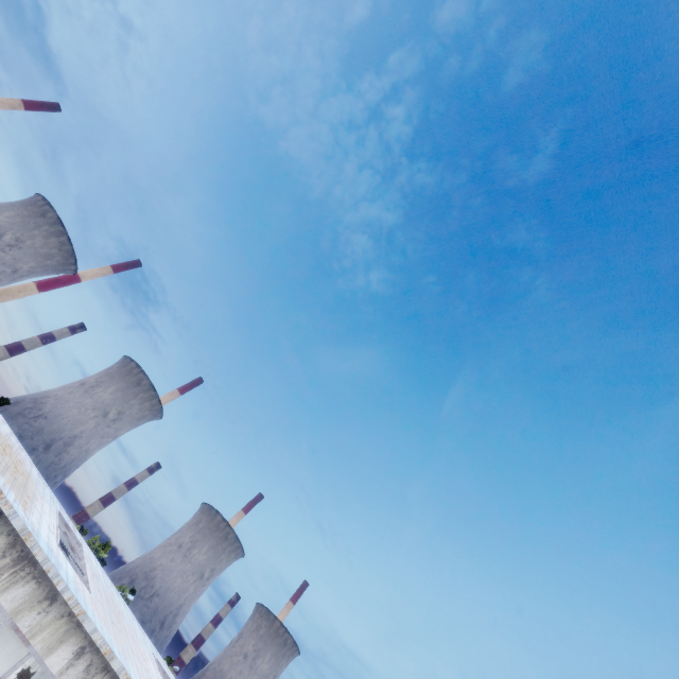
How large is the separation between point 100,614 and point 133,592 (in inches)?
2404

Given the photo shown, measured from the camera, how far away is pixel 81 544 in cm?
1423

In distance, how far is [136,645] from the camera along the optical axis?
42.5 feet

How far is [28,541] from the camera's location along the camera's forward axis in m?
8.64

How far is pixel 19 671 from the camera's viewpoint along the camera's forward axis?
19109mm

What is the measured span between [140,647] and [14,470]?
28.9ft

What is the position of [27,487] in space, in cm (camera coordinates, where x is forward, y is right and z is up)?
(1124, -1035, -490)

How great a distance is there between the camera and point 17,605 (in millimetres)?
8602

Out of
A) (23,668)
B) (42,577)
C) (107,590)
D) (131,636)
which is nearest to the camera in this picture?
(42,577)

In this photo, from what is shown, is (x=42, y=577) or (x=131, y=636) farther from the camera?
(x=131, y=636)

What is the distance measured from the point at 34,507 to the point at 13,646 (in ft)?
56.3

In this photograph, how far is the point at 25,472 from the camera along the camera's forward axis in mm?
12469

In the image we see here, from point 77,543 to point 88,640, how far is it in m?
6.17

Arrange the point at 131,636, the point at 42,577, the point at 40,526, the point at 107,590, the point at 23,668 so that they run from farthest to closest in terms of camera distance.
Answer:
the point at 23,668 > the point at 107,590 > the point at 131,636 > the point at 40,526 > the point at 42,577

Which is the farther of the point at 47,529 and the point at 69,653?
the point at 47,529

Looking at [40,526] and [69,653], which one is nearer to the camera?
[69,653]

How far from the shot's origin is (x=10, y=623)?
8.50 meters

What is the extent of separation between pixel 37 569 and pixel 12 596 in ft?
2.13

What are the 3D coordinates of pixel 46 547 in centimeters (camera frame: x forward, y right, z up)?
(920, -795, -565)

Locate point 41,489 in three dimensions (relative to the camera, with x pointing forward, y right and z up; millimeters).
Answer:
(13430, -11772, -5938)

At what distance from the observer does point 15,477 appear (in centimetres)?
1052

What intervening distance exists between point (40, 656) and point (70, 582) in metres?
1.56

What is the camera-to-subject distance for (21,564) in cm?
877
